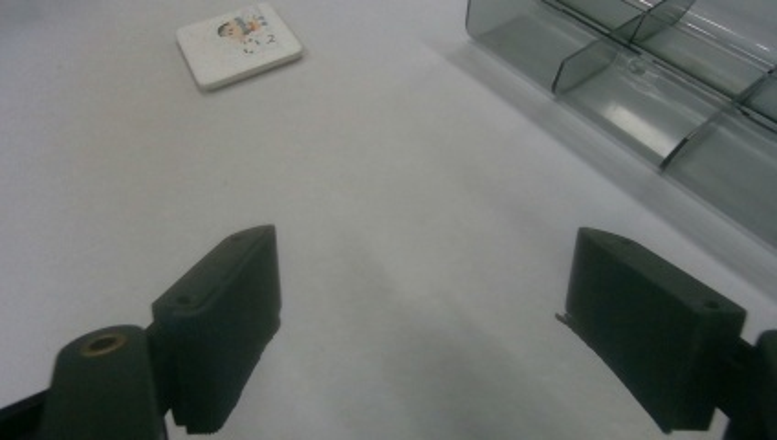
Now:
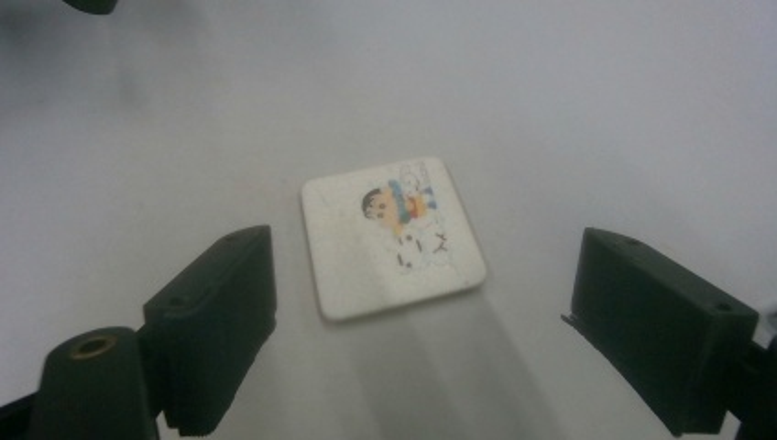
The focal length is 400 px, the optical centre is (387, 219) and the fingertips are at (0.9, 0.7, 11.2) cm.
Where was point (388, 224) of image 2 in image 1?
[236, 36]
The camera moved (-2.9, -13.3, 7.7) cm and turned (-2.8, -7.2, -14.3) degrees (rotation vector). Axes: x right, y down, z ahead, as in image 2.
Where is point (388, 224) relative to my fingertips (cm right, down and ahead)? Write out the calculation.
Match in image 1: (236, 36)
Lens distortion: small
With the camera's turn undone = (236, 36) rotated by (2.8, 7.2, 14.3) degrees = (339, -7)
Parallax in y = -7 − 224 = -231 px
Pixels from centre = -7 − 219 = -226 px
Depth = (focal length × move down − pixels from centre × move ahead) ÷ parallax = (400 × (-13.3) − (-226) × 7.7) ÷ (-231) = (-5320 − (-1740.2)) ÷ (-231) = -3579.8 ÷ (-231) = 15.5 cm
Right of the camera = (x − centre x) × depth ÷ focal length = (388 − 387) × 15.5 ÷ 400 = 0.0 cm
Down from the camera = (y − centre y) × depth ÷ focal length = (224 − 219) × 15.5 ÷ 400 = 0.2 cm
Offset = (right, down, depth) − fingertips = (0.0, 0.2, 15.5) − (0.9, 0.7, 11.2) = (-0.9, -0.5, 4.3) cm
Between the fingers? no
